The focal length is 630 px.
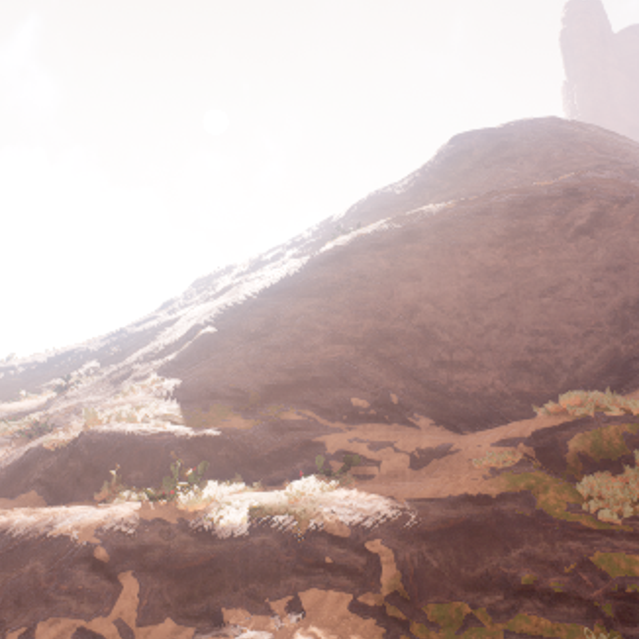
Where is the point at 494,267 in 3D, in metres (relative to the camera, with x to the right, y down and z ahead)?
(4.77, -1.50, 16.98)

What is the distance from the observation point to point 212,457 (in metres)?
11.8

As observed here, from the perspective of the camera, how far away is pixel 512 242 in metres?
17.4

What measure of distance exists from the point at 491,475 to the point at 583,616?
2.49 metres

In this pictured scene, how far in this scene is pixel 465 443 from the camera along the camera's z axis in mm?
10048

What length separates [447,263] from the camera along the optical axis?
1745 cm

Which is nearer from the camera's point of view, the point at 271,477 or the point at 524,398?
the point at 271,477

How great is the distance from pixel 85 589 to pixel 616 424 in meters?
7.18

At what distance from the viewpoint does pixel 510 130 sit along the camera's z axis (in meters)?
36.3

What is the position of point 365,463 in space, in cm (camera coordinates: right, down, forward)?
(76, 227, 1075)

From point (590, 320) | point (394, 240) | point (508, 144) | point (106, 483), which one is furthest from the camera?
point (508, 144)

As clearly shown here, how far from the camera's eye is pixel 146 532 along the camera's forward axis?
867 cm

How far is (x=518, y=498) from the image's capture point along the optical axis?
7.92 metres

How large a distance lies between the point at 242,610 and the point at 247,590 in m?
0.30

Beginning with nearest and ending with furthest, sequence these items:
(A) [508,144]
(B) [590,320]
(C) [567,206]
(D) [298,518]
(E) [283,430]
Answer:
(D) [298,518]
(E) [283,430]
(B) [590,320]
(C) [567,206]
(A) [508,144]

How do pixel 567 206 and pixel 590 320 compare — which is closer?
pixel 590 320

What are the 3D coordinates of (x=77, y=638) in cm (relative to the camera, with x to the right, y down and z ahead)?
(-257, 331, 727)

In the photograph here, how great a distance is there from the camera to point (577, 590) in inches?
254

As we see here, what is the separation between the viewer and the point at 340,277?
18.1 meters

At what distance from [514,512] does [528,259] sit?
1055cm

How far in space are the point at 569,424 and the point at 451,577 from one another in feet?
11.2

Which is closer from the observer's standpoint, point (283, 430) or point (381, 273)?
point (283, 430)

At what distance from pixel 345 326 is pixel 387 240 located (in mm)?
4444
